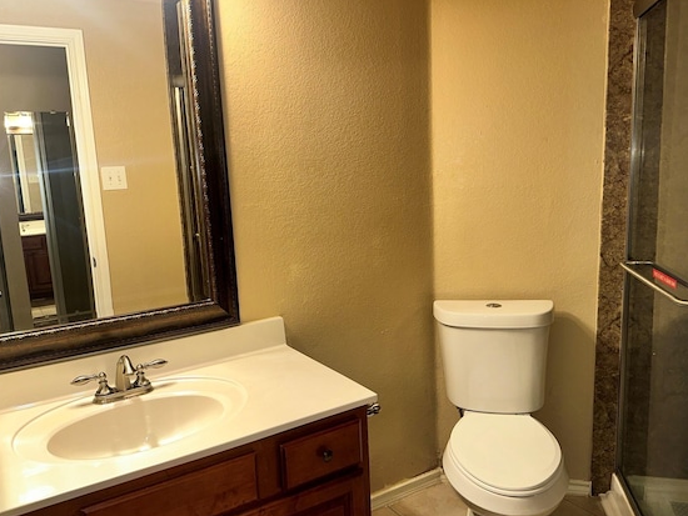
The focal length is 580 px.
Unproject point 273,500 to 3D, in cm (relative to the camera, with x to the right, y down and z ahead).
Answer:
(-17, 59, 138)

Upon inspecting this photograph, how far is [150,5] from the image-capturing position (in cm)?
160

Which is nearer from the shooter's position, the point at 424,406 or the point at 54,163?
the point at 54,163

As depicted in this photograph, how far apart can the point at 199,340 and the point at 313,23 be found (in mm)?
1072

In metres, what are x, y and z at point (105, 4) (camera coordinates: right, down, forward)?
(-0.64, -0.68, 1.54)

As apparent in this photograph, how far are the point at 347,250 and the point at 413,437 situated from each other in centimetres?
85

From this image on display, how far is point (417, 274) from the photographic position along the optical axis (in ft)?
7.28

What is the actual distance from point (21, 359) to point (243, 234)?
71cm

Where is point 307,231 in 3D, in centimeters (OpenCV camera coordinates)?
(-12, -9, 193)

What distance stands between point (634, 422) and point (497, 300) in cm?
68

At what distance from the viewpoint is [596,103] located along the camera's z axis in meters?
2.08

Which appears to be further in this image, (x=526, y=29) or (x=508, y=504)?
(x=526, y=29)

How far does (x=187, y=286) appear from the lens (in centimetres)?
173

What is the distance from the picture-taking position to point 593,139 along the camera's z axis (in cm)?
210

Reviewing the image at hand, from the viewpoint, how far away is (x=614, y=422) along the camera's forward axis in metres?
2.27

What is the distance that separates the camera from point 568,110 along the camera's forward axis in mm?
2095

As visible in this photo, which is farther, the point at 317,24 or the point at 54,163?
the point at 317,24

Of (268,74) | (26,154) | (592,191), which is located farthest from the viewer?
(592,191)

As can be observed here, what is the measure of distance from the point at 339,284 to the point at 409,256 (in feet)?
1.06

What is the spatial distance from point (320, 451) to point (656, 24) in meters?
1.73

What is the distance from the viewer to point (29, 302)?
1488 mm

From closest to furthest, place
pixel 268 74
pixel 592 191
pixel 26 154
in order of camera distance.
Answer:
1. pixel 26 154
2. pixel 268 74
3. pixel 592 191

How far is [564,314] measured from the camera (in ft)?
7.29
